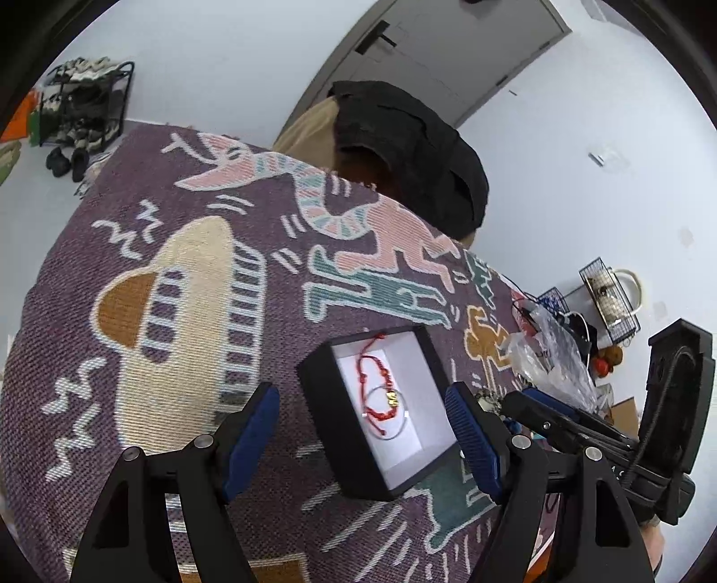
From the camera's viewpoint, is the spot at pixel (448,486) closer in than the spot at pixel (442,171)?
yes

Report the depth value at the spot at pixel (319,122). I need it in millimetres.
437 mm

Compute the depth of the spot at pixel (310,444) in camera coordinates. I need it in millimetres.
191 mm

For the spot at pixel (546,157) and the spot at pixel (348,164), how much farther from the camera is the first in millimetres?
395 mm

